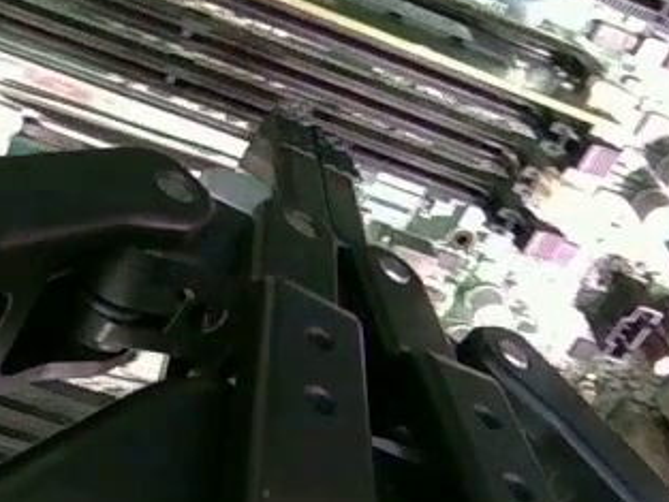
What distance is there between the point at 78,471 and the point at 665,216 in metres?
0.146

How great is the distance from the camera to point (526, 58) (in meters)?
0.158

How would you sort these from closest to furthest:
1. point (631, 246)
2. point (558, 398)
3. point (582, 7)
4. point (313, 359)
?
point (313, 359)
point (558, 398)
point (582, 7)
point (631, 246)

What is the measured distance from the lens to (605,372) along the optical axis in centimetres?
21.5

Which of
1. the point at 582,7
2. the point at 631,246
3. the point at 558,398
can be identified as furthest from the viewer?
the point at 631,246

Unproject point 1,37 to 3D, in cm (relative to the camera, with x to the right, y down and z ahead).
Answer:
(-6.7, -4.3, 16.2)

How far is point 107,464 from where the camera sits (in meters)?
0.071

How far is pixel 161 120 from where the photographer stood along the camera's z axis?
0.567ft

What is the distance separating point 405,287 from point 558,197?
59mm

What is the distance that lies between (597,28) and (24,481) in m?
0.140

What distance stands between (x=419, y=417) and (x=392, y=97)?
0.089 metres

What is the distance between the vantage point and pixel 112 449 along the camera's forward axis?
7.3 cm

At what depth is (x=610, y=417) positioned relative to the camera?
0.223 meters

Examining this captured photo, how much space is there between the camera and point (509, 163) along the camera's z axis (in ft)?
0.582

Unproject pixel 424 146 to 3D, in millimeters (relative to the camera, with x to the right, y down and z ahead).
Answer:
(18, -22, 179)

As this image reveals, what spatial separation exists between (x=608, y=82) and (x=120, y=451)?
11.6 centimetres

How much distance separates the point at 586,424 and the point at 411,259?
79mm

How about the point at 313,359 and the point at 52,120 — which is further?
the point at 52,120

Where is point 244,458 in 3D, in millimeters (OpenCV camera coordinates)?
(-8, 17, 72)

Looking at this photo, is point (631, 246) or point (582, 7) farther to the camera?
point (631, 246)

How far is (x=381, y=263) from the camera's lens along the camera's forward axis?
12.5 centimetres

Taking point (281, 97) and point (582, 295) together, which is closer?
point (281, 97)

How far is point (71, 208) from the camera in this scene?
9.3cm
